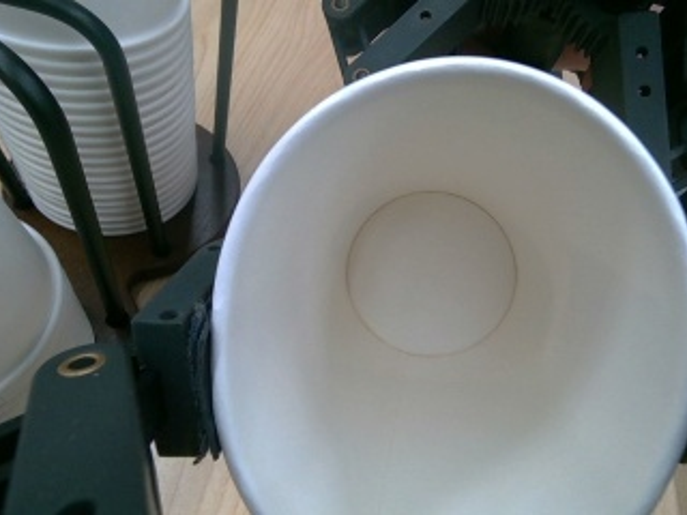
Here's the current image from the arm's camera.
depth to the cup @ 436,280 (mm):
122
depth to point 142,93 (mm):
166
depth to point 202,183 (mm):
248
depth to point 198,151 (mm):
259
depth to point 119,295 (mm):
184
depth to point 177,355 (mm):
67
